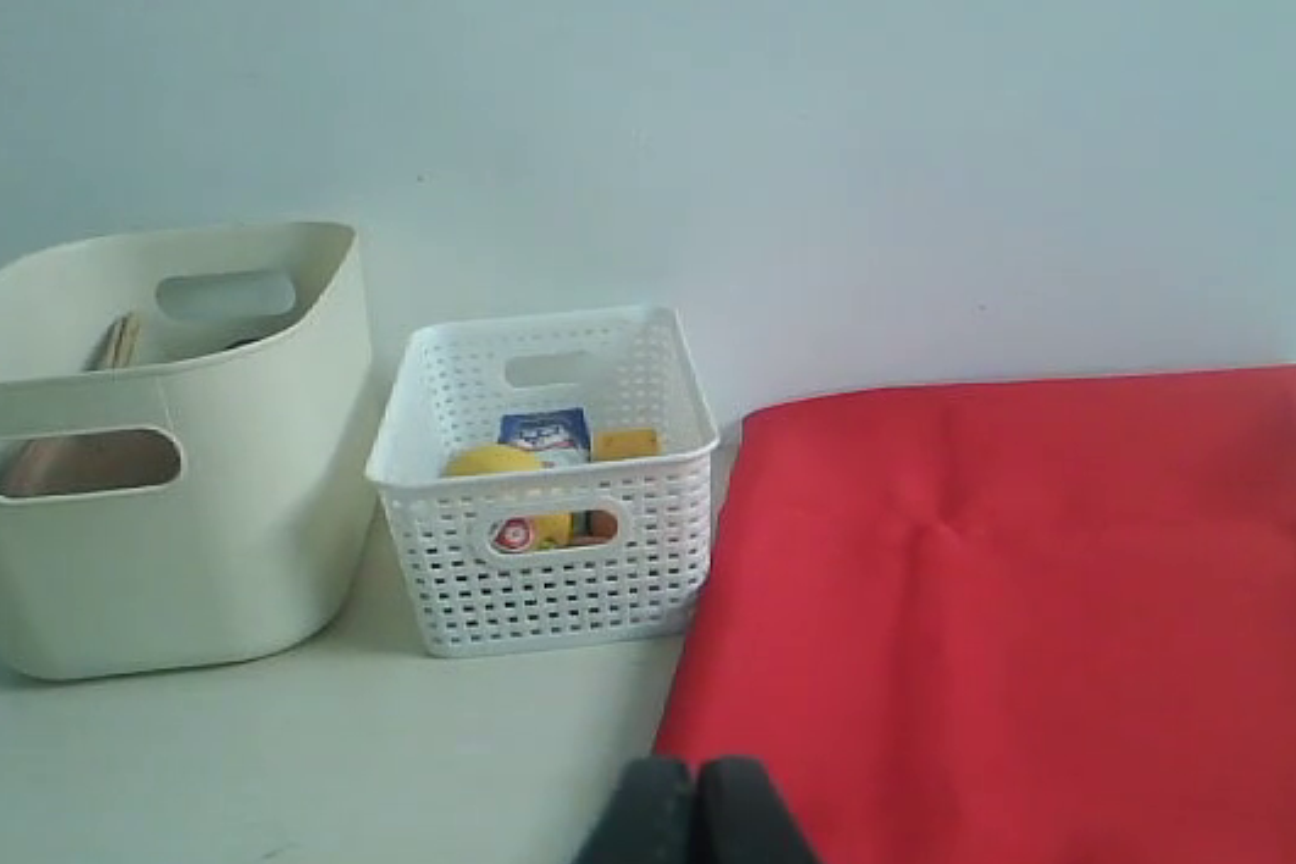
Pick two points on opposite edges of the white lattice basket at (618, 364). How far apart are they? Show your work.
Actual size ≈ 13.2 cm
Opposite edges: (381, 497), (709, 467)
Apparent size = √((709 - 381)² + (497 - 467)²) = 329 px
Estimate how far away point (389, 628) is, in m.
0.538
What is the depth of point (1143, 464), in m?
0.611
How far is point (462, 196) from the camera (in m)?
0.654
